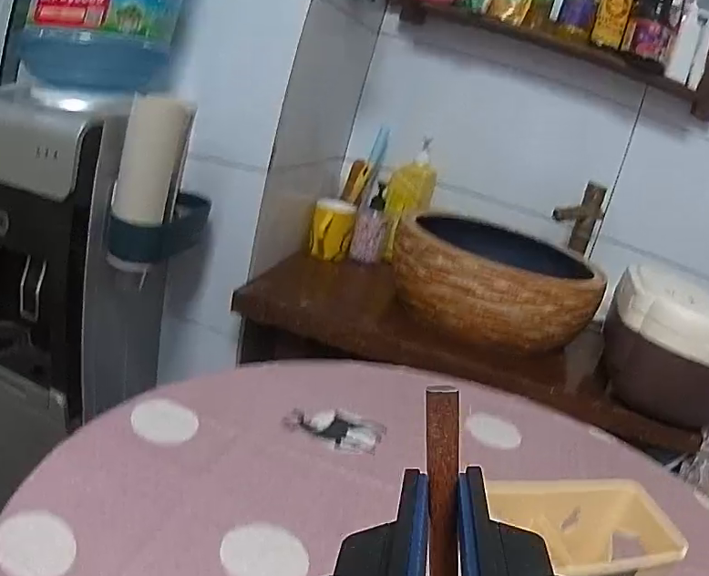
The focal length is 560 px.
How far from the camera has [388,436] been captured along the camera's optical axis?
23.35 inches

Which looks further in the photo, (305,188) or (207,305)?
(305,188)

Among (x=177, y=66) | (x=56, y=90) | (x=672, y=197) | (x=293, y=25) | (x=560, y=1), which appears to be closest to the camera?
(x=56, y=90)

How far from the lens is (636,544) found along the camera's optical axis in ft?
1.042

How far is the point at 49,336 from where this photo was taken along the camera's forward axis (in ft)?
2.483

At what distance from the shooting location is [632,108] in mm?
1052

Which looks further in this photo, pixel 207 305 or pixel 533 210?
pixel 533 210

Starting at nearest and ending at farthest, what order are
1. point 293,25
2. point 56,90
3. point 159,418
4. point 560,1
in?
point 159,418 < point 56,90 < point 293,25 < point 560,1

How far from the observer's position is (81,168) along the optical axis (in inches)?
26.17

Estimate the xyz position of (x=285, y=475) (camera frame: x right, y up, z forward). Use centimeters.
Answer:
(-6.8, -17.2, 49.9)

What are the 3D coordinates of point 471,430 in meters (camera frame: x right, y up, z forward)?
(0.138, -0.169, 0.639)

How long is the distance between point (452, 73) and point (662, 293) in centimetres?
67.1

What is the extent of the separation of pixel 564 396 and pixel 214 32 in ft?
2.659

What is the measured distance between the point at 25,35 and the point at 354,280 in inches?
28.72

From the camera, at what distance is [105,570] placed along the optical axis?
0.346 meters

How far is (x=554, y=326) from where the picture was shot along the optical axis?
836 millimetres

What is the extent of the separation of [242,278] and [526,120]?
0.674m

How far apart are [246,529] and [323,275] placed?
2.178ft

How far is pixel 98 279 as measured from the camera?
0.778 metres

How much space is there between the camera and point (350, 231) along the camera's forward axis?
113.9 centimetres

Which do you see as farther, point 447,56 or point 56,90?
point 447,56

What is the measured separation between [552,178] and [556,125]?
118 mm

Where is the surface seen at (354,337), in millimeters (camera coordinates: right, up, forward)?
(0, -75, 850)
